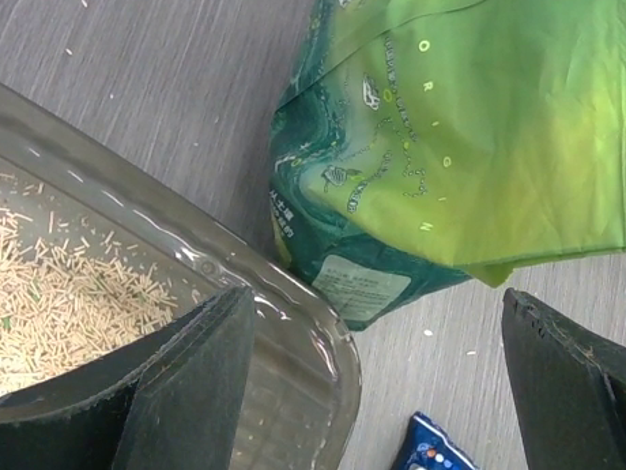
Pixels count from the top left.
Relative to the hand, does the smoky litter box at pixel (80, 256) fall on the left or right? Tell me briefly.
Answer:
Confirmed: left.
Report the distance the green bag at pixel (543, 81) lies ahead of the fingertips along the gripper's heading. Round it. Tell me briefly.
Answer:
0.05 metres.
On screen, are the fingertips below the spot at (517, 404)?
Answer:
No.
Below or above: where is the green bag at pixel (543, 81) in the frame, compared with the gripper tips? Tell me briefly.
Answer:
In the frame, the green bag at pixel (543, 81) is above the gripper tips.
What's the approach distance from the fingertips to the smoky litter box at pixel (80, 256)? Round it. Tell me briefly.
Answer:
Close to 0.11 metres.
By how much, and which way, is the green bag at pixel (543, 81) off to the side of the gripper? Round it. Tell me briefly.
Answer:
Maybe 0.05 metres right.
